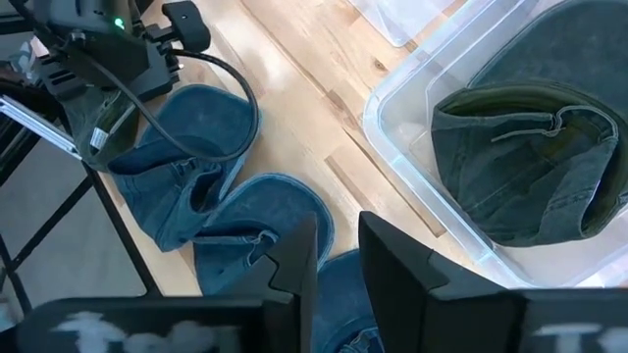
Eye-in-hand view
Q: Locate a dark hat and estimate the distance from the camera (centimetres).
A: 531,156, 30cm
